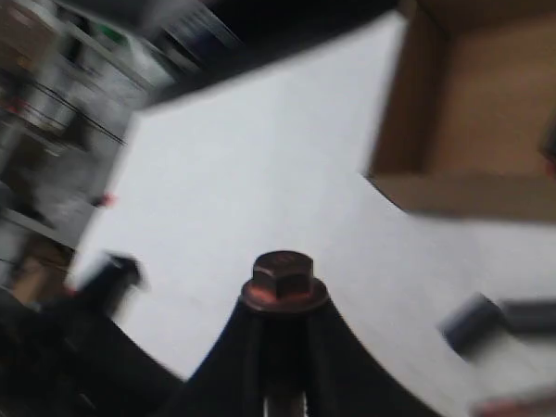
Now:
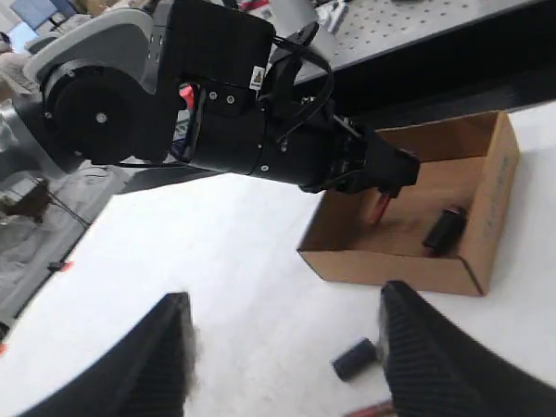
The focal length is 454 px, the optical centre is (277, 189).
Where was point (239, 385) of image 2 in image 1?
hidden
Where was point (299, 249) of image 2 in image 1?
[369, 176]
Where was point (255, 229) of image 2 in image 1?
[309, 150]
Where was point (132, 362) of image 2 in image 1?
on the gripper
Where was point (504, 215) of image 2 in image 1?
out of view
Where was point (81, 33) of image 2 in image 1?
out of view
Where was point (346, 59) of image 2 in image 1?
out of view
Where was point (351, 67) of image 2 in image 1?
out of view
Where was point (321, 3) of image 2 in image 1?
out of view
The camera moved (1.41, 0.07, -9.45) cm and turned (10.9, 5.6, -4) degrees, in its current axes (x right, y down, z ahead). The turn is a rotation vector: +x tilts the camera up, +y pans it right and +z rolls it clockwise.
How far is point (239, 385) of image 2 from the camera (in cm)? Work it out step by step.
In image 1: hidden, so can't triangulate
Estimated depth ~ 40.7 cm
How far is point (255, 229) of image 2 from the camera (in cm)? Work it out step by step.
In image 1: (309, 150)
Lens distortion: small
Corrected for the turn = (309, 150) rotated by (-10.9, -5.6, 4) degrees = (264, 237)
Disparity in x = 264 - 255 = 9 px, too small to triangulate
Estimated depth ~ 56.6 cm
